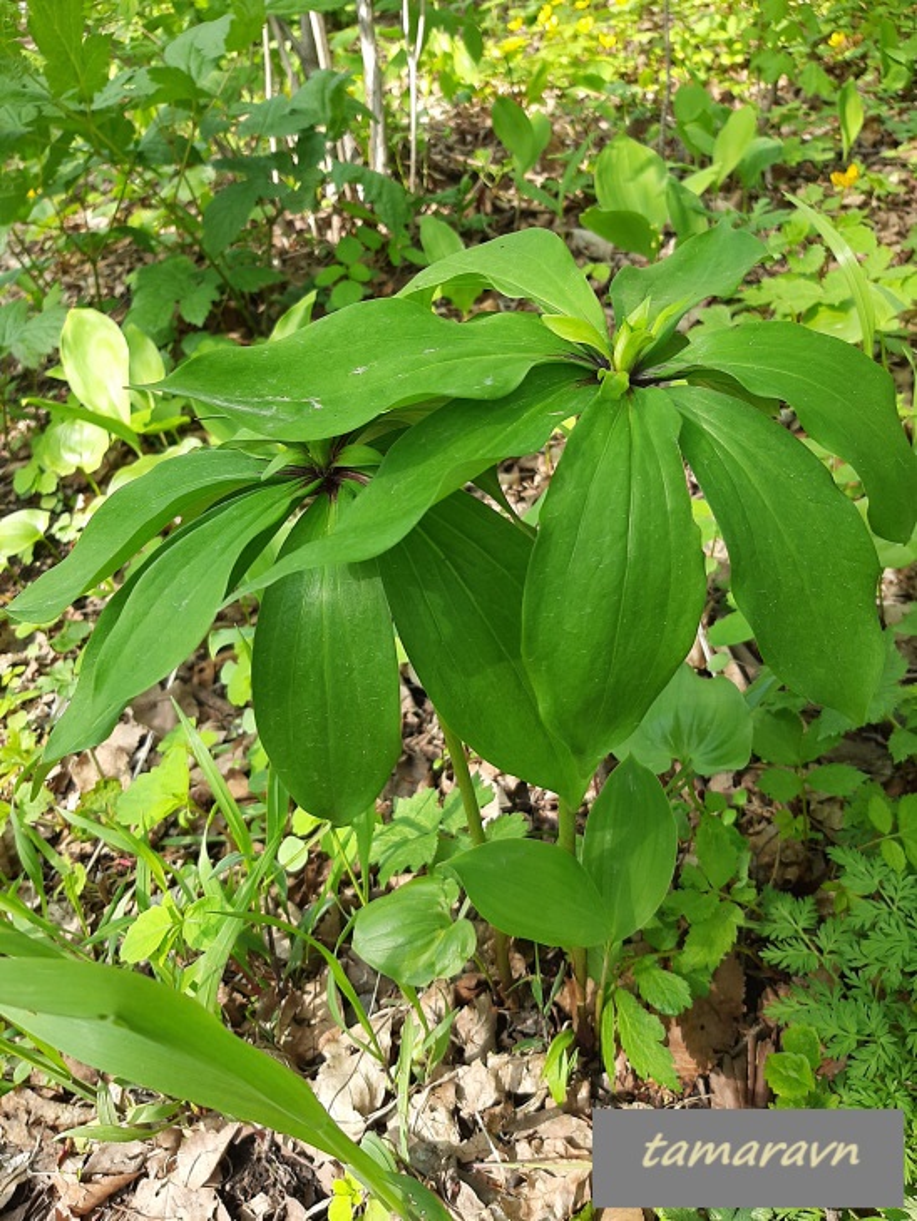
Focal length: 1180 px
Q1. What distance separates the broad oval leaf @ x=363, y=367 from the camera in metres?
A1. Approx. 0.387 meters.

Q2. What's the physical length of the broad oval leaf @ x=363, y=367 in metres?
A2. Approx. 0.135 meters.

